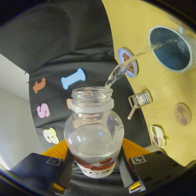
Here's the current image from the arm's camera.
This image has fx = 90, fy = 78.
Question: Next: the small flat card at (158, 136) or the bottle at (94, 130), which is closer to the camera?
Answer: bottle

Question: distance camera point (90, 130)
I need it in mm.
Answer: 76

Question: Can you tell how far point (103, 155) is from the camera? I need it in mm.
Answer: 72

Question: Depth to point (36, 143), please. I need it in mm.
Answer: 1273

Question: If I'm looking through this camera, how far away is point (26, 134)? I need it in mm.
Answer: 1301

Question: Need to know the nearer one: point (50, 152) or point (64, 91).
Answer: point (50, 152)

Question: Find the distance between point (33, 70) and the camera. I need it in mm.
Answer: 1124

